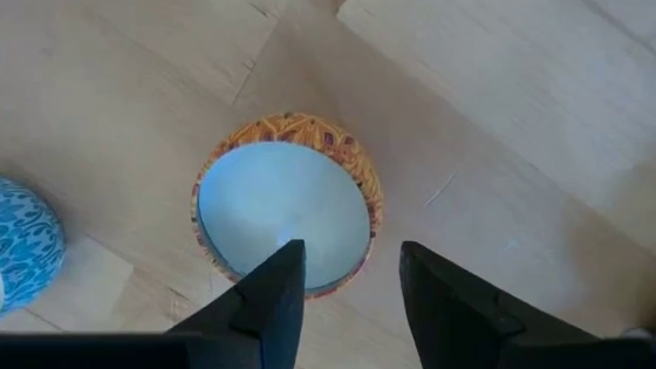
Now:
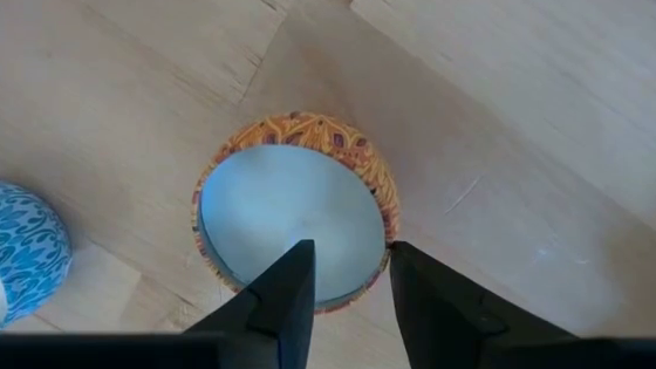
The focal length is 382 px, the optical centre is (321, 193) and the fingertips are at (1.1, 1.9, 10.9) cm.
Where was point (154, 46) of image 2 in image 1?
[152, 48]
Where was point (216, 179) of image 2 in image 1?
[214, 174]
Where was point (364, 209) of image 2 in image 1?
[351, 201]
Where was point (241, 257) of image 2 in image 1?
[236, 247]
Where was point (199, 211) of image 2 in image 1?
[197, 203]
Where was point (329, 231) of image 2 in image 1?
[319, 223]
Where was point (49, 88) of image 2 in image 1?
[48, 86]
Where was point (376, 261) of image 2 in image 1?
[361, 250]
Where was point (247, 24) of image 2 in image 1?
[241, 29]
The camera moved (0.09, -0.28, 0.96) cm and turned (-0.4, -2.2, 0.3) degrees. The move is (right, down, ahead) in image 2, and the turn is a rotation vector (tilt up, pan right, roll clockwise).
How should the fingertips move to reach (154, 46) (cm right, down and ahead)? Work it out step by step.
Same point in image 1: (152, 48)
Lens distortion: small
Without the rotation = (152, 48) rotated by (0.4, 2.2, -0.3) degrees = (168, 48)
Parallax in x = 168 − 154 = 14 px
Pixels from centre = 168 − 321 = -153 px
Depth = (focal length × move right − pixels from centre × move ahead) / parallax = (382 × 0.09 − (-153) × 0.96) / 14 = (34.38 − (-146.88)) / 14 = 181.26 / 14 = 12.9 cm
Right of the camera = (x − centre x) × depth / focal length = (154 − 321) × 12.9 / 382 = -5.6 cm
Down from the camera = (y − centre y) × depth / focal length = (46 − 193) × 12.9 / 382 = -5.0 cm
From the fingertips = (right, down, depth) − fingertips = (-5.6, -5.0, 12.9) − (1.1, 1.9, 10.9) = (-6.7, -6.9, 2.0) cm
Between the fingers? no
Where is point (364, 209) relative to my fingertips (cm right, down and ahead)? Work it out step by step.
Same point in image 1: (351, 201)
Lens distortion: small
Without the rotation = (351, 201) rotated by (0.4, 2.2, -0.3) degrees = (366, 198)
Parallax in y = 198 − 209 = -11 px
Pixels from centre = 198 − 193 = 5 px
Depth = (focal length × move down − pixels from centre × move ahead) / parallax = (382 × (-0.28) − 5 × 0.96) / (-11) = (-106.96 − 4.8) / (-11) = -111.76 / (-11) = 10.2 cm
Right of the camera = (x − centre x) × depth / focal length = (364 − 321) × 10.2 / 382 = 1.1 cm
Down from the camera = (y − centre y) × depth / focal length = (209 − 193) × 10.2 / 382 = 0.4 cm
From the fingertips = (right, down, depth) − fingertips = (1.1, 0.4, 10.2) − (1.1, 1.9, 10.9) = (0.0, -1.5, -0.7) cm
Between the fingers? maybe
